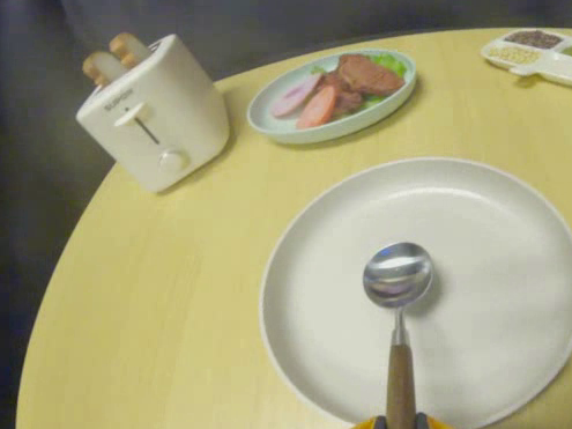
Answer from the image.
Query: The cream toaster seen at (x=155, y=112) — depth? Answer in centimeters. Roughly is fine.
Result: 41 centimeters.
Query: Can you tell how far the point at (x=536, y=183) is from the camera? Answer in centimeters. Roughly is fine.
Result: 26 centimeters.
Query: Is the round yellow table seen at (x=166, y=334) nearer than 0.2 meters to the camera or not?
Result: No.
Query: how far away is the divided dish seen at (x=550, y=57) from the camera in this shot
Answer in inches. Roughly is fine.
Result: 14 inches.
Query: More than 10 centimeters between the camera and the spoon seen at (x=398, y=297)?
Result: Yes.
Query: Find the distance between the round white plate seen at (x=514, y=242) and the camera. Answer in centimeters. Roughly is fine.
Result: 22 centimeters.
